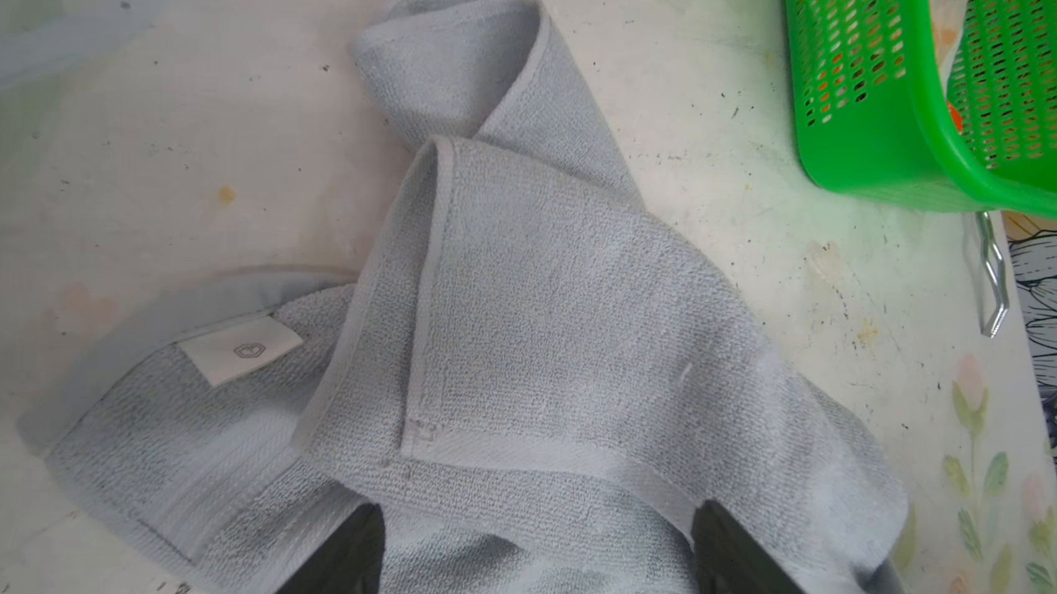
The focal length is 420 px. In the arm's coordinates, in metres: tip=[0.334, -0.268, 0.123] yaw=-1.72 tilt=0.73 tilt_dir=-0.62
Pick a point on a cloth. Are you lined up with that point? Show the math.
Cloth: pixel (553, 386)
Going straight down, the gripper lands at: (463, 463)
Offset right in the picture: about 0.034 m
Offset up in the picture: about 0.027 m
Picture right, in the arm's axes = (cos(yaw), sin(yaw)) = (cos(-1.72), sin(-1.72)) = (-0.149, -0.989)
Picture up, in the arm's axes = (-sin(yaw), cos(yaw)) = (0.989, -0.149)
Move = offset right * picture right + offset up * picture up = 0.034 * (-0.149, -0.989) + 0.027 * (0.989, -0.149) = (0.022, -0.038) m
Goal = tip + move = (0.334, -0.268) + (0.022, -0.038) = (0.356, -0.306) m
Distance to move = sqrt(0.022^2 + (-0.038)^2) = 0.044 m
Lined up (within 0.02 m)? 0.044 >= 0.02, so no
